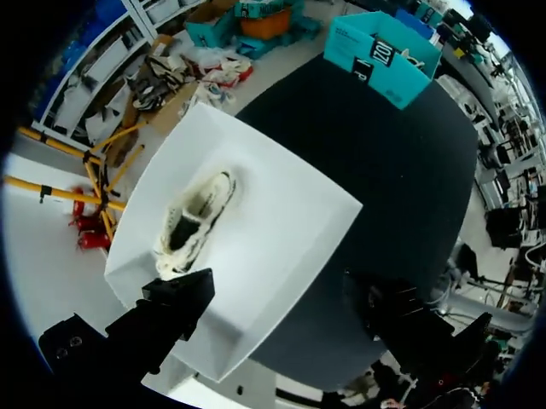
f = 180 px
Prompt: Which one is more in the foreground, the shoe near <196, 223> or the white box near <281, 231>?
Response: The shoe

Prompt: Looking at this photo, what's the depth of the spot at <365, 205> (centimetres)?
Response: 35.3 centimetres

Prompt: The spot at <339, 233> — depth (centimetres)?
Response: 22.8 centimetres

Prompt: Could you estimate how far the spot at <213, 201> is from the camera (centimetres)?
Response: 31.1 centimetres

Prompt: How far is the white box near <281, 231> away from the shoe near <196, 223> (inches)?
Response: 6.3 inches

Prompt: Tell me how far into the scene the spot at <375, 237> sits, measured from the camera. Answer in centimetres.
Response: 34.7 centimetres

